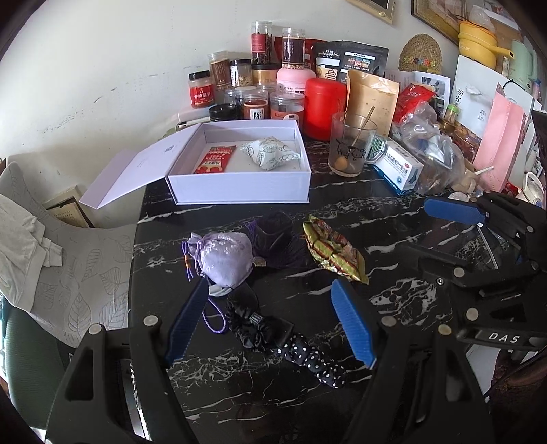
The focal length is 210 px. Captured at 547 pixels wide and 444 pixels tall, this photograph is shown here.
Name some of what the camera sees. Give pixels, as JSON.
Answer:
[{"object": "glass mug", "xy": [352, 145]}]

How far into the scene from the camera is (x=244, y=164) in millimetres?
419

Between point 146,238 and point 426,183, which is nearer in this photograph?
point 146,238

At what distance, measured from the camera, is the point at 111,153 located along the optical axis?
55.7 cm

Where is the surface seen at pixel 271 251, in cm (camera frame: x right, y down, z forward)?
(0.1, 3.8, 25.5)

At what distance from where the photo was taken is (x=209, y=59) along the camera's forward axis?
1.456ft

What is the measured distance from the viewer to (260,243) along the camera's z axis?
0.26 m

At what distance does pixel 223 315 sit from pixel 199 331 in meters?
0.04

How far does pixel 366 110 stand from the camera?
427mm

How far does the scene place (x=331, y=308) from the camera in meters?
0.22

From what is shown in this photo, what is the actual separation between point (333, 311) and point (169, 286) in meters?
0.20

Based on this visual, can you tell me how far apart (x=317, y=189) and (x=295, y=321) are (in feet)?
0.77

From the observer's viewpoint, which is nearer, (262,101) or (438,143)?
(438,143)

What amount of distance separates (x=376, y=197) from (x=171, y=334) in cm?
38.7

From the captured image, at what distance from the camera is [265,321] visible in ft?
0.62

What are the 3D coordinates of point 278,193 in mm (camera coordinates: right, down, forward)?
(12, -42, 330)

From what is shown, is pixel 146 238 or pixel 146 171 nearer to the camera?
pixel 146 238

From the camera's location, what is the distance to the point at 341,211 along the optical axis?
1.095 ft
